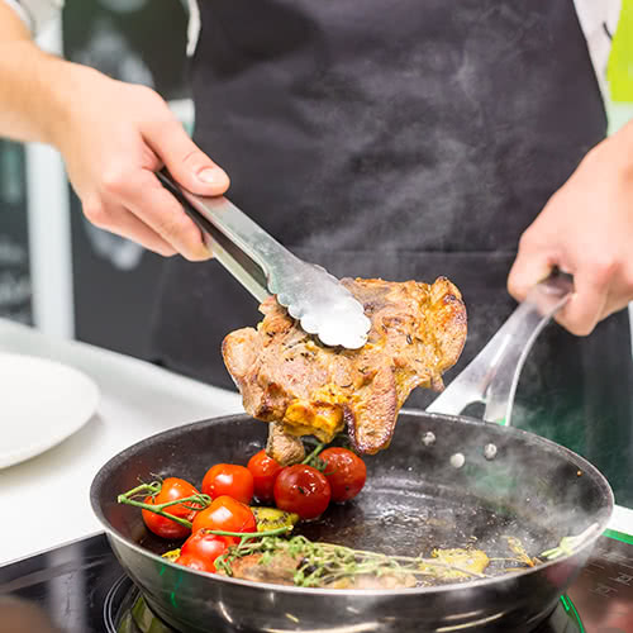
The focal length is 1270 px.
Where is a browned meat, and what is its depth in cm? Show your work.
Location: (347, 374)
Edges: (243, 399), (463, 323)
Size in pixels = √((463 - 243)² + (399 - 323)²) = 233 px
Real size ≈ 12.9 cm
Depth = focal length · real size / size in pixels = 1270 · 12.9 / 233 = 70.3 cm
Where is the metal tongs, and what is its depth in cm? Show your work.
Location: (276, 269)
Edges: (157, 175), (365, 342)
Size in pixels = √((365 - 157)² + (342 - 175)²) = 267 px
Real size ≈ 15.0 cm
Depth = focal length · real size / size in pixels = 1270 · 15.0 / 267 = 71.3 cm
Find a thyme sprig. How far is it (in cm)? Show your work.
Location: (334, 561)
Edges: (220, 556), (486, 576)
Size in pixels = √((486 - 220)² + (576 - 556)²) = 267 px
Real size ≈ 13.6 cm
Depth = focal length · real size / size in pixels = 1270 · 13.6 / 267 = 64.7 cm
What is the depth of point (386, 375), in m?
0.699
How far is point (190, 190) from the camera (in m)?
0.833
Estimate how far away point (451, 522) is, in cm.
75.8
